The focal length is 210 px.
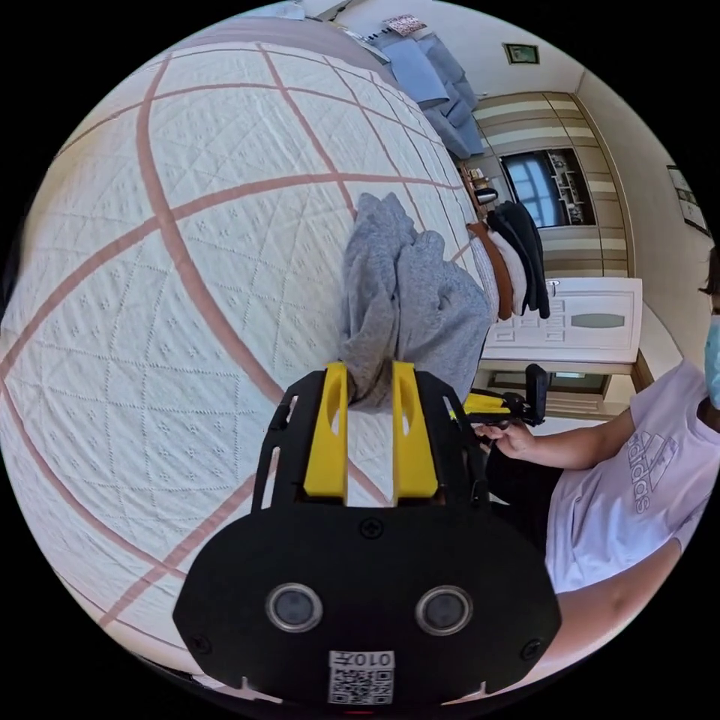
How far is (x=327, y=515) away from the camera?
49mm

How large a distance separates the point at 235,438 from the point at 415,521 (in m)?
0.12

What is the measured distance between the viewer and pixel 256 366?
0.13 m

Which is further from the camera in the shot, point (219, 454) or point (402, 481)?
point (219, 454)

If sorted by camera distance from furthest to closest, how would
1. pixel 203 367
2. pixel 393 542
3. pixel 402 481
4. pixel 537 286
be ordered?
pixel 537 286 > pixel 203 367 > pixel 402 481 > pixel 393 542

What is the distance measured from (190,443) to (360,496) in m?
0.18

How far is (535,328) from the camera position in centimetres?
166.0

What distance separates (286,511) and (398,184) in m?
0.39

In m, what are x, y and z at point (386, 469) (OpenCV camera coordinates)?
(0.032, 0.127, 0.245)

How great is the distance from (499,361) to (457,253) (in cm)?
223.1

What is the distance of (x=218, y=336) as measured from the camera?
4.42 inches

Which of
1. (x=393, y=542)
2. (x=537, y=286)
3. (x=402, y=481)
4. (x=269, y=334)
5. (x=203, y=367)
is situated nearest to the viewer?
(x=393, y=542)

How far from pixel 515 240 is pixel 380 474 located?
25.65 inches

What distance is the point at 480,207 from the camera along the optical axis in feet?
4.76

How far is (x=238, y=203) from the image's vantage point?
10.8 cm

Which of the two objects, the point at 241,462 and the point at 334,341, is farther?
the point at 334,341

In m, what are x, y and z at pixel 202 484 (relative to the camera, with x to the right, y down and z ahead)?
(-0.105, 0.076, 0.101)

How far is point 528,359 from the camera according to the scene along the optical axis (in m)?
1.84

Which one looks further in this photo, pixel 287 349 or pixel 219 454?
pixel 287 349

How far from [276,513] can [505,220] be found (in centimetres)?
71.5

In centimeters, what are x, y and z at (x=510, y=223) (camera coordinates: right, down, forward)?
(40.7, -39.6, 40.5)

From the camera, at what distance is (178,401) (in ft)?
0.31

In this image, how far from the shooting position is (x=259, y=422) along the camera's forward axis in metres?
0.13
